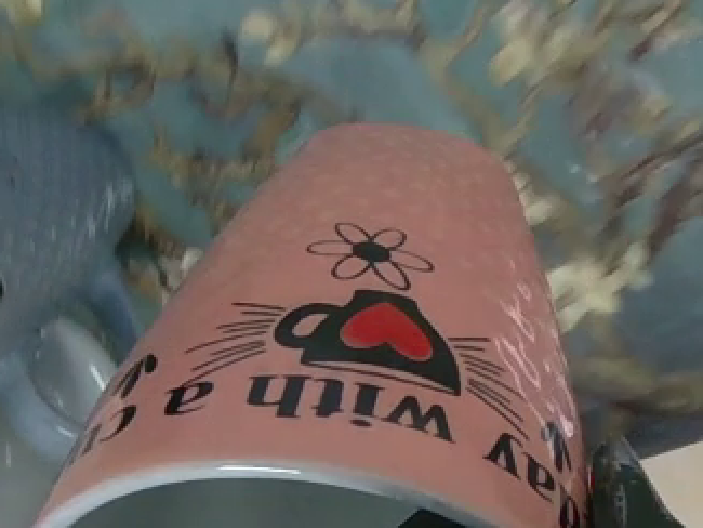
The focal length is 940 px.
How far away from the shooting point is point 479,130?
23.6 centimetres

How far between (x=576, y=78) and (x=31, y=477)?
17.1cm

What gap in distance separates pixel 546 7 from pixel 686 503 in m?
0.145

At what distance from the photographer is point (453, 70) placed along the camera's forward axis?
23.3 centimetres

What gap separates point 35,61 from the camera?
0.278 metres

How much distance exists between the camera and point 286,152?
25.8 cm

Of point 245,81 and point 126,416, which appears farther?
point 245,81

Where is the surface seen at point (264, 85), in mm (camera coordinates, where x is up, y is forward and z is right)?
(45, 253, -20)

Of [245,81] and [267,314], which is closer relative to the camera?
[267,314]

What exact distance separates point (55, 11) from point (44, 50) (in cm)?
1.2

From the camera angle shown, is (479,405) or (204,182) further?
(204,182)

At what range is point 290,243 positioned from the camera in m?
0.132

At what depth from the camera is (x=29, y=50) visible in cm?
27.7

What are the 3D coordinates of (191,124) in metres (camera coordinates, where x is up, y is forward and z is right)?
(0.036, 0.266, -0.040)

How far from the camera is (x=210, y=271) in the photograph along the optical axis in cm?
13.2

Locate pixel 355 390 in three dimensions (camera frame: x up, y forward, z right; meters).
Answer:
(-0.014, 0.103, 0.001)

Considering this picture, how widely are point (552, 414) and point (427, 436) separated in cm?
2.4

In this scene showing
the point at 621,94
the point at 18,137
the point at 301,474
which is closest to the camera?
the point at 301,474

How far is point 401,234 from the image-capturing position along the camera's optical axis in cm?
13.4

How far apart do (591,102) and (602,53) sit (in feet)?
0.039

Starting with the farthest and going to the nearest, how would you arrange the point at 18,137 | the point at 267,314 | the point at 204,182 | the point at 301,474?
1. the point at 204,182
2. the point at 18,137
3. the point at 267,314
4. the point at 301,474

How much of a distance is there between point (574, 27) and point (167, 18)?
0.105 meters

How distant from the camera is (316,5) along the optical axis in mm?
240
